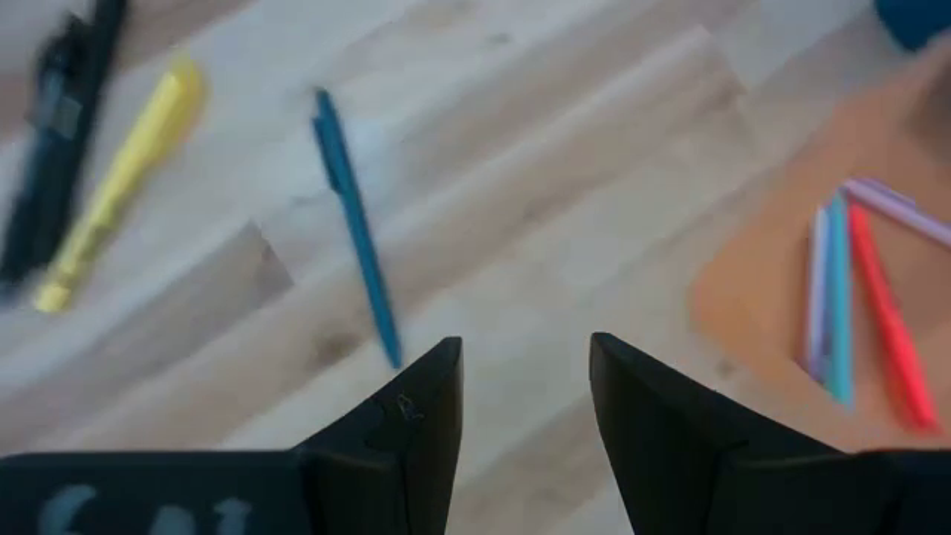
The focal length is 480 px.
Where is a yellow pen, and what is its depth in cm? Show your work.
Location: (121, 177)
Endpoints: (51, 311), (199, 65)
Apparent size = sqrt((199 - 51)**2 + (311 - 65)**2) = 287 px
Actual size ~ 13.6 cm
Distance = focal length * actual size / apparent size = 480 * 13.6 / 287 = 22.7 cm
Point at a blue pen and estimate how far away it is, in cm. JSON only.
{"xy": [354, 223], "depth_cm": 24.2}
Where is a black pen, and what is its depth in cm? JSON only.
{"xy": [61, 134], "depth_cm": 22.3}
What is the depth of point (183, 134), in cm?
23.6
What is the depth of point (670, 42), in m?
0.264
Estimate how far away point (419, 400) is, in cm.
7.3
